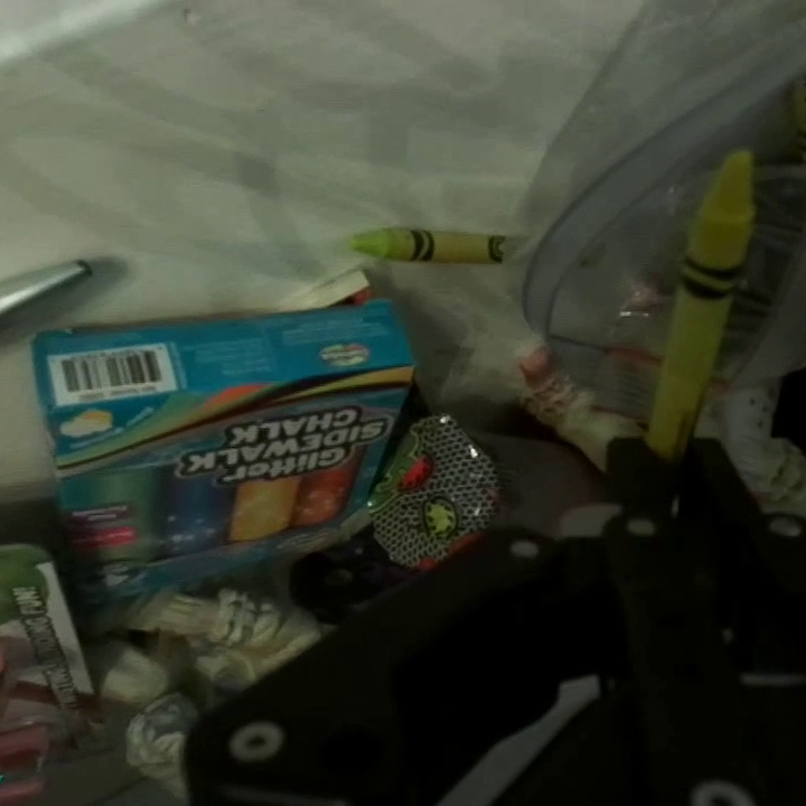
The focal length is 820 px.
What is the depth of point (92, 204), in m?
0.17
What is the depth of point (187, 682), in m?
0.29
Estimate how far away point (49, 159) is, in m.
0.16
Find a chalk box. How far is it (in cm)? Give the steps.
Position in the image: (219, 418)
Endpoints: (56, 469), (399, 415)
Span in the image = √((399 − 56)² + (469 − 415)²) = 347 px
Physical span ≈ 8.5 cm
Depth = focal length × physical span ÷ span in the image = 820 × 8.5 ÷ 347 = 20.1 cm
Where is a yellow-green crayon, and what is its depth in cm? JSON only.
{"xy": [394, 244], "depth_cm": 21.6}
